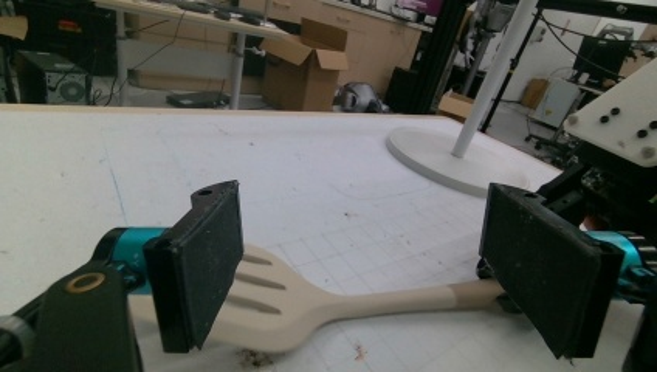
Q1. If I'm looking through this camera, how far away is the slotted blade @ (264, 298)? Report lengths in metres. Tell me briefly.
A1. The slotted blade @ (264, 298) sits about 0.20 meters away.

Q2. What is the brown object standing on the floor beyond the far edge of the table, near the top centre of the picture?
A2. An open cardboard box.

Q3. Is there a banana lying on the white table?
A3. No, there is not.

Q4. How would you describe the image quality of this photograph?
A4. The image is somewhat soft and grainy, with muted colours.

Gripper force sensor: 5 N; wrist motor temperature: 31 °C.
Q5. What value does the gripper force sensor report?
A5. The gripper force sensor reports 5 N.

